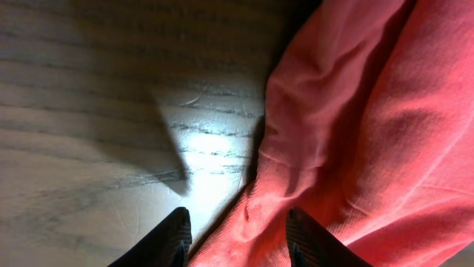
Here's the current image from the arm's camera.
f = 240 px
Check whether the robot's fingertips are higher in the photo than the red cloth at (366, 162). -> No.
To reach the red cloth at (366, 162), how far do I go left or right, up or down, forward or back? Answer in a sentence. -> The fingertips will meet the red cloth at (366, 162) after a gripper-frame move of 5.0cm right, 2.2cm up and 0.8cm forward.
